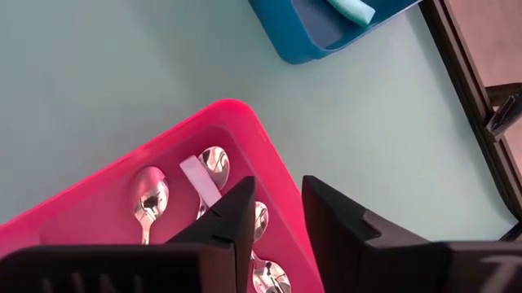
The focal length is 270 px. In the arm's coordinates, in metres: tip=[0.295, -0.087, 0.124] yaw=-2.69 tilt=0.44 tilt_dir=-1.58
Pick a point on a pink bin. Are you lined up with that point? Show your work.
Pink bin: at (269, 155)
Going straight down, the gripper lands at: (240, 175)
Offset right in the image ~ 0.013 m
Offset up in the image ~ 0.017 m
Image right, in the arm's axes = (cos(yaw), sin(yaw)) = (cos(-2.69), sin(-2.69)) = (-0.900, -0.436)
Image up, in the arm's axes = (-sin(yaw), cos(yaw)) = (0.436, -0.900)
Move = offset right * image right + offset up * image up = 0.013 * (-0.900, -0.436) + 0.017 * (0.436, -0.900) = (-0.004, -0.021) m
Target = tip + move = (0.295, -0.087) + (-0.004, -0.021) = (0.291, -0.108) m
Distance to move = sqrt((-0.004)**2 + (-0.021)**2) = 0.021 m
Lined up (within 0.02 m)? 0.021 >= 0.02, so no
